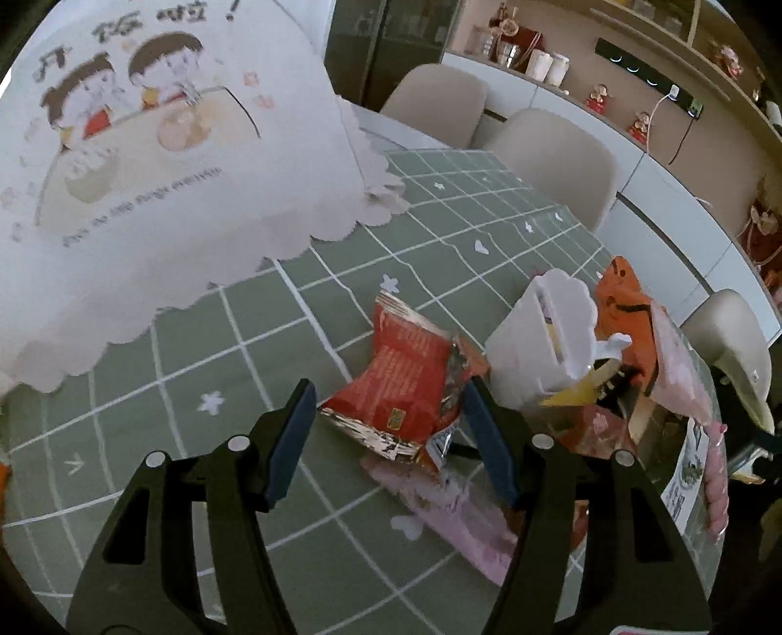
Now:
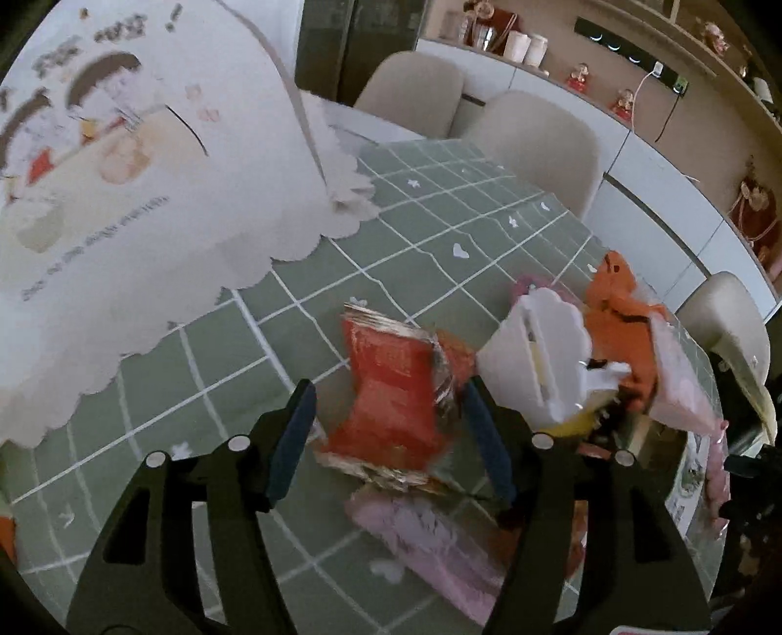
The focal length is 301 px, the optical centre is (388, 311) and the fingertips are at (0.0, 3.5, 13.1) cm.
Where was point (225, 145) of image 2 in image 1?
[276, 130]
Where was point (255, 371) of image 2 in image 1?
[293, 330]
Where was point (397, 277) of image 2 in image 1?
[424, 263]
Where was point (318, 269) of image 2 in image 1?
[353, 251]
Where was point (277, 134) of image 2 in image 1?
[323, 127]
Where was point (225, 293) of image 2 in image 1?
[266, 263]
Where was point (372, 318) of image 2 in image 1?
[399, 307]
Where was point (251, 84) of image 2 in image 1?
[302, 79]
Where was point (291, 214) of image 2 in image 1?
[330, 200]
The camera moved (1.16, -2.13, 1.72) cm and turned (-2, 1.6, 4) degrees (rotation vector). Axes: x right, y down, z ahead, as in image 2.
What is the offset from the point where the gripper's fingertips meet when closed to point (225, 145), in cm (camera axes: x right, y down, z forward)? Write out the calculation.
In image 1: (276, 130)
Lens distortion: too large to triangulate
Estimated depth ≈ 15.0 cm
Right of the camera ≈ -10.4 cm
Down from the camera ≈ -10.6 cm
Offset = (right, down, depth) − fingertips = (-10.4, -10.6, 15.0) − (0.0, 3.5, 13.1) = (-10.4, -14.1, 1.9) cm
Between the fingers? no
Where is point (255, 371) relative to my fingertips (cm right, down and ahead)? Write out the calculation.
In image 1: (293, 330)
Lens distortion: too large to triangulate
Estimated depth ≈ 13.7 cm
Right of the camera ≈ -6.6 cm
Down from the camera ≈ 3.0 cm
Offset = (right, down, depth) − fingertips = (-6.6, 3.0, 13.7) − (0.0, 3.5, 13.1) = (-6.6, -0.5, 0.6) cm
Between the fingers? no
